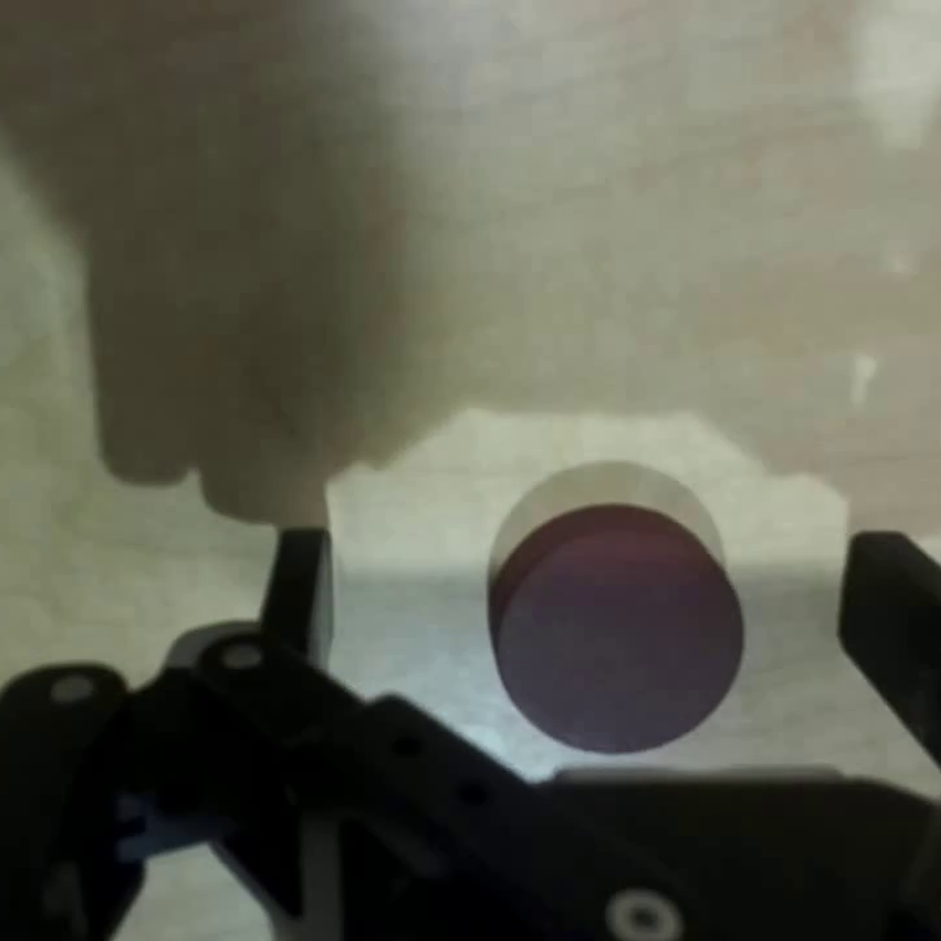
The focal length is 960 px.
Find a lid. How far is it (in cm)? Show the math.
Pixel: (620, 639)
Edges: (528, 544), (703, 720)
Apparent size = sqrt((703 - 528)^2 + (720 - 544)^2) = 248 px
Real size: about 3.8 cm
Distance from the camera = focal length * real size / apparent size = 960 * 3.8 / 248 = 14.7 cm
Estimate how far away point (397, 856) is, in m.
0.08
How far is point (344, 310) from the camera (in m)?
0.15
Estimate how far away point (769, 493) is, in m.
0.16
